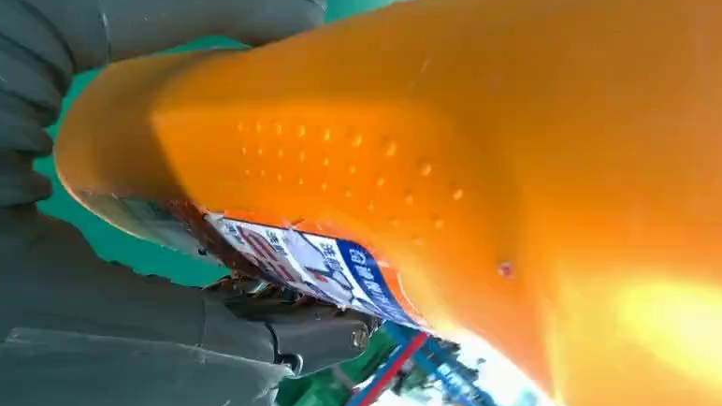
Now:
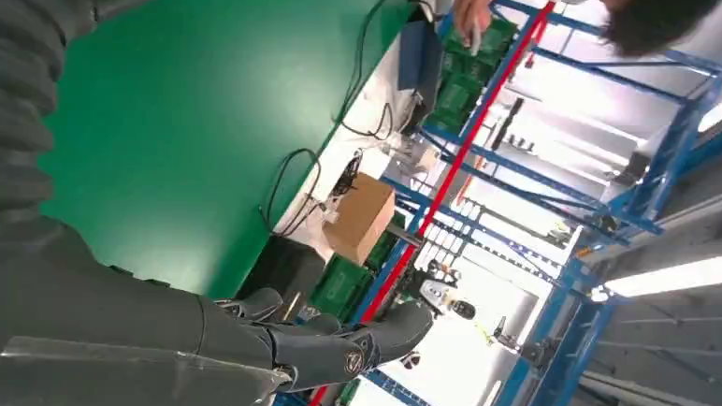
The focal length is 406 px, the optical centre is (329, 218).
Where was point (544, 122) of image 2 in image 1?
out of view
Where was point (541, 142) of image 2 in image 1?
out of view
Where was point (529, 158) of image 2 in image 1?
out of view
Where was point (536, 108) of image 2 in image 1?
out of view
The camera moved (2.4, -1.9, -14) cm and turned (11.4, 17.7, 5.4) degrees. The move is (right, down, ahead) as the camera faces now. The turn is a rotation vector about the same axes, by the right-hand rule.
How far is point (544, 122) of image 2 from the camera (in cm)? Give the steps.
Match in image 1: out of view, so can't triangulate
Estimated depth ~ 466.6 cm
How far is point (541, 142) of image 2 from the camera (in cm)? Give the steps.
Match in image 1: out of view, so can't triangulate
Estimated depth ~ 470.8 cm
